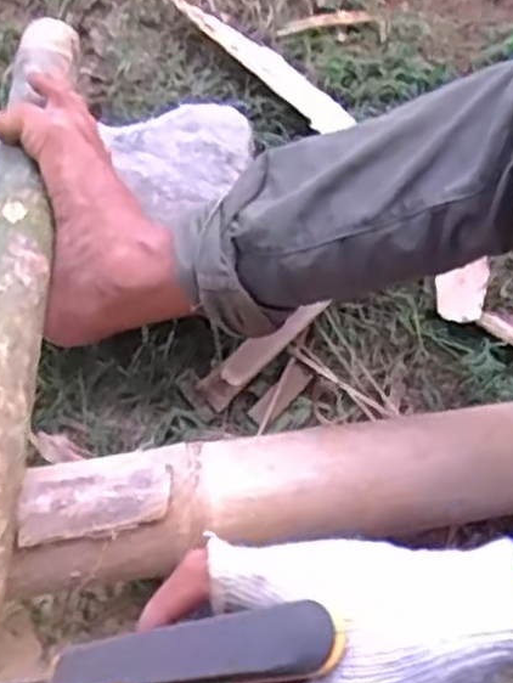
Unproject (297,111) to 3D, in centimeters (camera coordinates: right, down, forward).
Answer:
(4.0, -22.7, 79.5)

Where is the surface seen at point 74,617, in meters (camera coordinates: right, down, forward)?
(-0.140, 0.216, 0.704)

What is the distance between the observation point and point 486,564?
14.47 inches

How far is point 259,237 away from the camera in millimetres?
594

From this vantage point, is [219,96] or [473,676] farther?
[219,96]

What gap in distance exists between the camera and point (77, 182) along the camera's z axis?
2.224ft

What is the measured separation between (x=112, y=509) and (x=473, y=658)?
0.313 m

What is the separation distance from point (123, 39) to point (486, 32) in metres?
0.381

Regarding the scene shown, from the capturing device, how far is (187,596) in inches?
14.94

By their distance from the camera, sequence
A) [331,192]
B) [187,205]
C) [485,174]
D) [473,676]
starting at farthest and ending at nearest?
[187,205] > [331,192] > [485,174] > [473,676]

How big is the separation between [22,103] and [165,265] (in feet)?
0.669

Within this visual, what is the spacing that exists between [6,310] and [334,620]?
14.67 inches

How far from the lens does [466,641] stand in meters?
0.336

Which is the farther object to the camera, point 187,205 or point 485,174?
point 187,205

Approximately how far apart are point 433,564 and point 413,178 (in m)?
0.274

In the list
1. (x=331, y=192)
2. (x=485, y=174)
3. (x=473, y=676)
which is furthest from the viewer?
(x=331, y=192)

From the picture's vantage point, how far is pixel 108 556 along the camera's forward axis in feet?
1.981

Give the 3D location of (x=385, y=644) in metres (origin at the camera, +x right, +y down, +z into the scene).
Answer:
(0.053, 0.120, 0.337)

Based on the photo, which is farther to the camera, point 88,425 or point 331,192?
point 88,425

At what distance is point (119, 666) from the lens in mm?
353

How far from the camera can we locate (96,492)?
23.44 inches

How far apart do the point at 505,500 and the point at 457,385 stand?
147 mm

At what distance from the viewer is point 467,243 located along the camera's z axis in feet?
1.800
